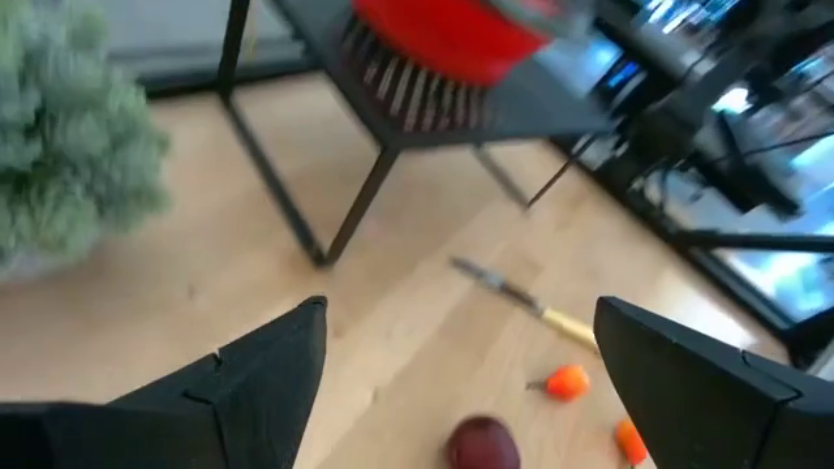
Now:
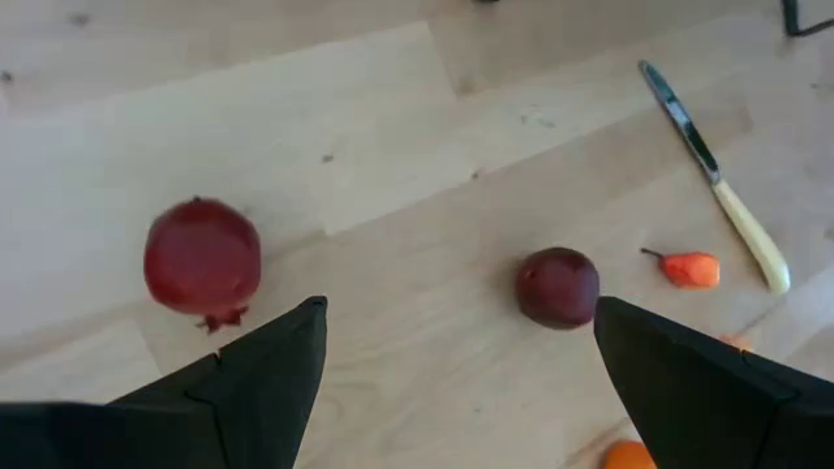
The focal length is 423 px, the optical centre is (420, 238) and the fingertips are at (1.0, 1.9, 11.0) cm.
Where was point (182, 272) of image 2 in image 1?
out of view
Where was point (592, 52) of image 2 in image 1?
[413, 268]
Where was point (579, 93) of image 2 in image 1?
[418, 298]
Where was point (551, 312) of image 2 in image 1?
out of view
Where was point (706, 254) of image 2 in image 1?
[568, 365]
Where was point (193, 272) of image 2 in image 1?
out of view
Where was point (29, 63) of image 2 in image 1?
out of view
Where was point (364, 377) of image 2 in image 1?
out of view
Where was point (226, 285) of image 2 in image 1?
out of view
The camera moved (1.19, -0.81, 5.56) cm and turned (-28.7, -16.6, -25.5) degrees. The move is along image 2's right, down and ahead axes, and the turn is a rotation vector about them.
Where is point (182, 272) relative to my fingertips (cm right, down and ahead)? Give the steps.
Match in image 1: out of view, so can't triangulate
Depth by eye: about 15.2 cm
Right of the camera = (x - centre x) * depth / focal length = (182 - 420) * 15.2 / 423 = -8.6 cm
Down from the camera = (y - centre y) * depth / focal length = (272 - 238) * 15.2 / 423 = 1.2 cm
From the fingertips = (right, down, depth) - fingertips = (-8.6, 1.2, 15.2) - (1.0, 1.9, 11.0) = (-9.6, -0.7, 4.2) cm
Between the fingers? no
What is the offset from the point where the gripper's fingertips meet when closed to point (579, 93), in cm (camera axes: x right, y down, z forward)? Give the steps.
Match in image 1: (418, 298)
Lens distortion: small, but the parallax is too slight for a reliable depth
Depth by eye: about 27.2 cm
Right of the camera = (x - centre x) * depth / focal length = (579 - 420) * 27.2 / 423 = 10.2 cm
Down from the camera = (y - centre y) * depth / focal length = (93 - 238) * 27.2 / 423 = -9.3 cm
From the fingertips = (right, down, depth) - fingertips = (10.2, -9.3, 27.2) - (1.0, 1.9, 11.0) = (9.2, -11.2, 16.2) cm
Between the fingers? no
